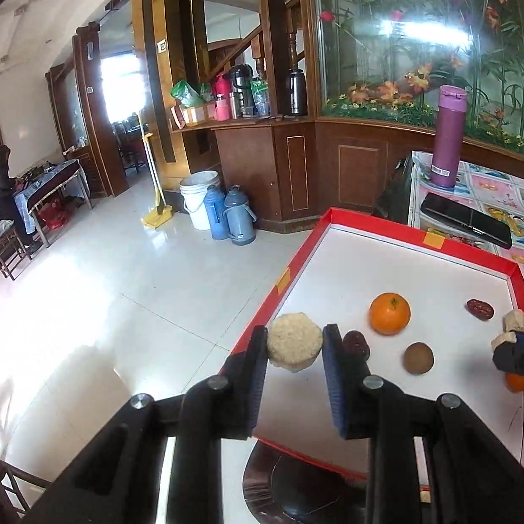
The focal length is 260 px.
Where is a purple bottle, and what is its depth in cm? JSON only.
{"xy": [451, 96], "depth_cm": 35.3}
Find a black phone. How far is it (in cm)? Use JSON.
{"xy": [437, 207], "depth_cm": 37.4}
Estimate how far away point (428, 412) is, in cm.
6.5
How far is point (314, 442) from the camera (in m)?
0.144
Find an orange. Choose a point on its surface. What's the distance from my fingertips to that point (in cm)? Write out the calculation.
Where the fingertips would meet: pixel (293, 333), depth ≈ 13.1 cm
Orange: pixel (390, 310), depth ≈ 19.1 cm
Forward = object depth - fingertip depth = 19.1 - 13.1 = 6.0 cm
Right of the fingertips ≈ 7.6 cm
Down from the fingertips ≈ 0.1 cm
Distance = √(forward² + right² + down²) = √(6.0² + 7.6² + 0.1²) = 9.7 cm
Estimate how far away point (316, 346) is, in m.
0.114
